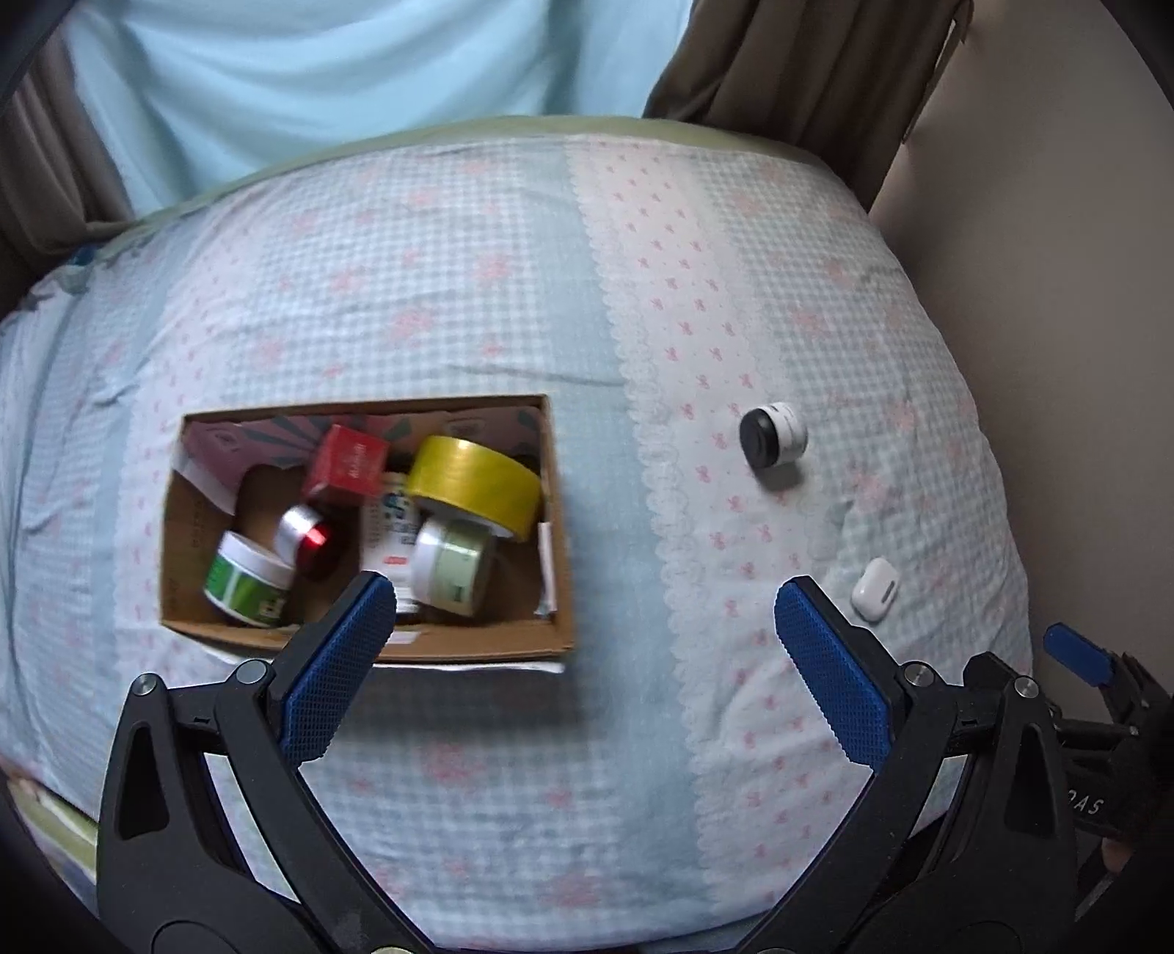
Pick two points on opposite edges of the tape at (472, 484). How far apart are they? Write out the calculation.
Physical size ~ 4.4 cm
Edges: (465, 515), (493, 450)
Size in the image = sqrt((493 - 465)**2 + (515 - 450)**2) = 71 px
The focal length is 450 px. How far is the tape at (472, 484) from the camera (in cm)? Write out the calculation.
Distance from the camera = focal length * physical size / size in the image = 450 * 4.4 / 71 = 27.9 cm
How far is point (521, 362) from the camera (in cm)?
40.3
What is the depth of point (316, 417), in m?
0.279
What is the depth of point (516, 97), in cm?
69.2
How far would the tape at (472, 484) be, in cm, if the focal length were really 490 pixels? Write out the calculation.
Distance from the camera = focal length * physical size / size in the image = 490 * 4.4 / 71 = 30.4 cm
